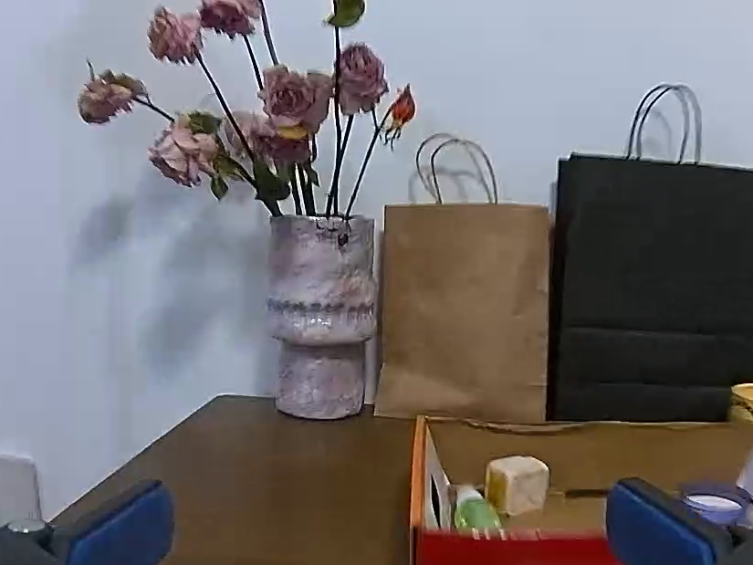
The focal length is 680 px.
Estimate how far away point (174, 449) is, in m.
0.680
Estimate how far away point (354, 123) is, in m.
0.869
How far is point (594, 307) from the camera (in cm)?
76.4
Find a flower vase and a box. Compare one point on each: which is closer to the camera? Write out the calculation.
Flower vase: pixel (321, 262), depth ~ 77.4 cm
Box: pixel (549, 559), depth ~ 35.9 cm
Depths: 35.9 < 77.4
Closer: box
